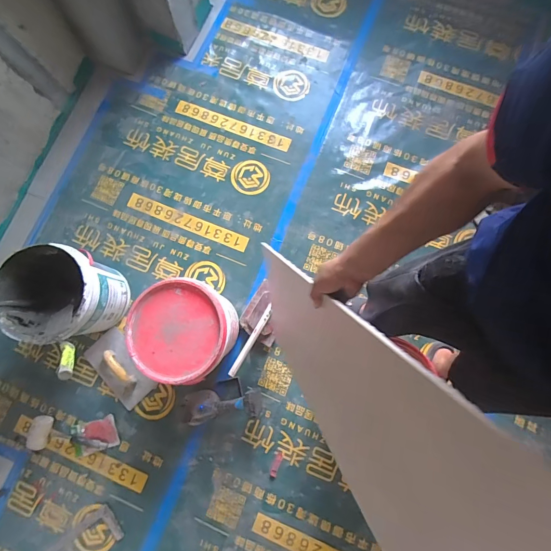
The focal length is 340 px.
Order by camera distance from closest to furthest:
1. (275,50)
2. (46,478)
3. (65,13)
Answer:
(65,13)
(46,478)
(275,50)

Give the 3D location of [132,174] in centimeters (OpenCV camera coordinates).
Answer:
(-62.4, -44.3, 141.4)

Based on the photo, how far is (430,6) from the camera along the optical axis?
154.7 centimetres

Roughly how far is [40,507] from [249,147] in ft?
5.338

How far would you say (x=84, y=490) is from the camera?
1.300 m

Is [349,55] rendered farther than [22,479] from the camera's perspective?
Yes

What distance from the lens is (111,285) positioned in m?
1.209

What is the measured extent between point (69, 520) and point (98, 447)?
0.274 meters

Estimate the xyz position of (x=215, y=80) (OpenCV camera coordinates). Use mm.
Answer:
(-275, -894, 1469)

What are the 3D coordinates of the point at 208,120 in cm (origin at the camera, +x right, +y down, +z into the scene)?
(-30.0, -69.4, 143.9)

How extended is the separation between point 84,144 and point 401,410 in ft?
5.166

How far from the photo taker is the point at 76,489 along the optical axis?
1.300m

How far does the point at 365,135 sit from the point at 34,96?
1380mm

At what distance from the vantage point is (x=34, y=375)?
1.324 metres

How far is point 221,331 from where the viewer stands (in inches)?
40.11

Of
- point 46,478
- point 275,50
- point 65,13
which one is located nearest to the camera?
point 65,13

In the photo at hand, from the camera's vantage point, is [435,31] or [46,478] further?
[435,31]

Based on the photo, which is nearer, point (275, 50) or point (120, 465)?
point (120, 465)

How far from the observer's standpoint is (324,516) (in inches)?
50.20

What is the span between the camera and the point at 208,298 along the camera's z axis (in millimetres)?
1033

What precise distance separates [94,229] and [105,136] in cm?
43.1

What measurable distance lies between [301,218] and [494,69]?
116.5cm

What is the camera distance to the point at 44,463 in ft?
4.305
